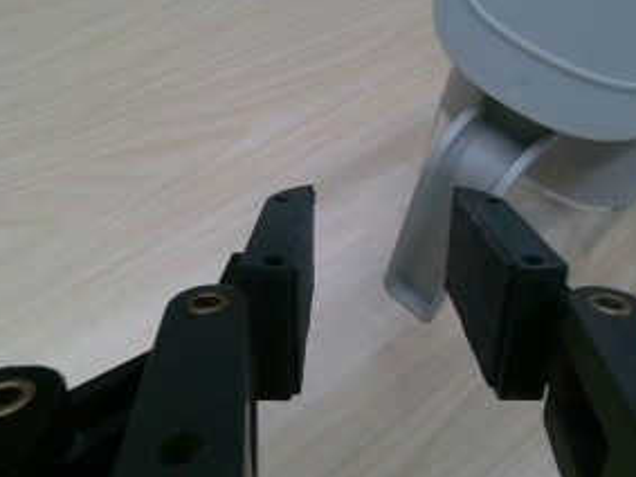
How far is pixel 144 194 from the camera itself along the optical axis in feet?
0.739

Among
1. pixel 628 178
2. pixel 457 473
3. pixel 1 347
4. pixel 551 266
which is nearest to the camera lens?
pixel 551 266

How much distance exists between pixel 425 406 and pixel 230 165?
0.140 metres

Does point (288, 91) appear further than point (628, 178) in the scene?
Yes

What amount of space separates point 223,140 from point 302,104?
1.92 inches

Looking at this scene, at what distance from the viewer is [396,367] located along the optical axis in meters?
0.182

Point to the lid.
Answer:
(616, 37)

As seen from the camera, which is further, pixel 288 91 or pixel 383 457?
pixel 288 91

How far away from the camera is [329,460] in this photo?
0.164 metres

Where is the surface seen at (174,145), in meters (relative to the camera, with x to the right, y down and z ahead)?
(-0.070, -0.046, 0.243)

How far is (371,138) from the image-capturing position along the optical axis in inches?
9.92

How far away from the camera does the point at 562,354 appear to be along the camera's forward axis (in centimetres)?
7.6

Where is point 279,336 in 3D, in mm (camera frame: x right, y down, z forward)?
(-6, 17, 85)

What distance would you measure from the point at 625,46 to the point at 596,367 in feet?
0.281

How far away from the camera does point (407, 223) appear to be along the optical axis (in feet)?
0.468

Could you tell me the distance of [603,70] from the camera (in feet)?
0.364

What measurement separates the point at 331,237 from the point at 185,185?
0.237 feet

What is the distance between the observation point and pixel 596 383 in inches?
2.49
